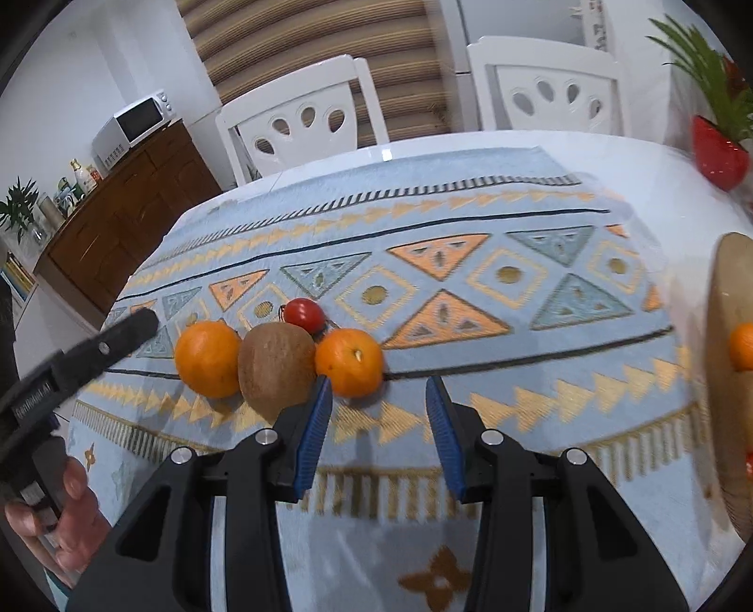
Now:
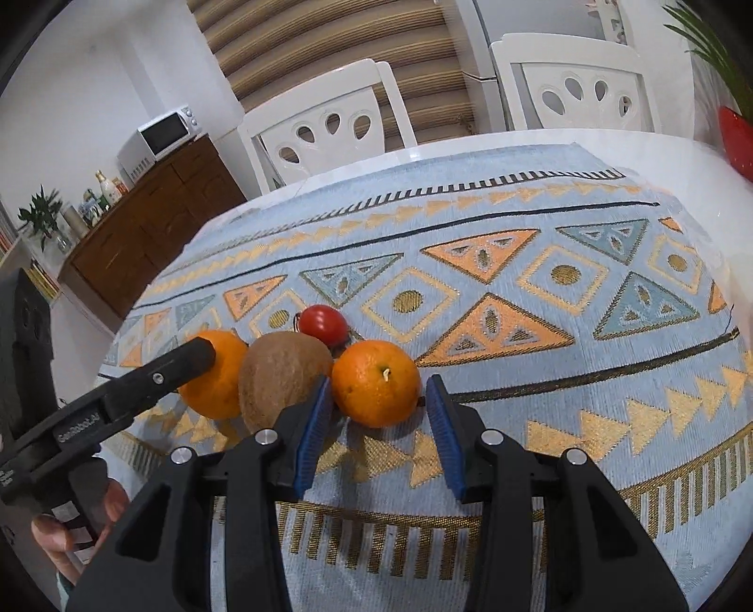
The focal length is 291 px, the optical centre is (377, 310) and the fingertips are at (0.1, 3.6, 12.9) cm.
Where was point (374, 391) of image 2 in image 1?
[349, 369]
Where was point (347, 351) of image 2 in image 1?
[326, 337]
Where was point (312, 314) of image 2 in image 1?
[295, 306]
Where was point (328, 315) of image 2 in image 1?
[308, 306]
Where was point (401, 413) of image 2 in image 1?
[370, 386]
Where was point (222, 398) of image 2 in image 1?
[218, 378]
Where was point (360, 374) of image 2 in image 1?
[337, 355]
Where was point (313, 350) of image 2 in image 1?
[299, 337]
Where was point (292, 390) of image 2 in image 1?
[284, 369]
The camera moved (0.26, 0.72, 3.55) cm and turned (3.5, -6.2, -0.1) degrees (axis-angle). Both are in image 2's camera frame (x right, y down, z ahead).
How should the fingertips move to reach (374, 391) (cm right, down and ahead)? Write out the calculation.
In image 1: (349, 369)
Lens distortion: small
Without the rotation = (349, 369) rotated by (-3.5, 6.2, 0.1) degrees = (380, 387)
Disparity in x = 380 - 374 = 6 px, too small to triangulate
Depth by eye ~ 11.5 cm
Right of the camera = (x - centre x) * depth / focal length = (374 - 377) * 11.5 / 291 = -0.1 cm
Down from the camera = (y - centre y) * depth / focal length = (391 - 310) * 11.5 / 291 = 3.2 cm
From the fingertips = (right, down, depth) - fingertips = (-0.1, 3.2, 11.5) - (0.1, 3.6, 12.9) = (-0.2, -0.4, -1.4) cm
Between the fingers? yes
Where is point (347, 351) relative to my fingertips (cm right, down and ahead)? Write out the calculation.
In image 1: (326, 337)
Lens distortion: too large to triangulate
Depth by eye ~ 13.1 cm
Right of the camera = (x - centre x) * depth / focal length = (347 - 377) * 13.1 / 291 = -1.4 cm
Down from the camera = (y - centre y) * depth / focal length = (351 - 310) * 13.1 / 291 = 1.8 cm
From the fingertips = (right, down, depth) - fingertips = (-1.4, 1.8, 13.1) - (0.1, 3.6, 12.9) = (-1.5, -1.8, 0.2) cm
Between the fingers? maybe
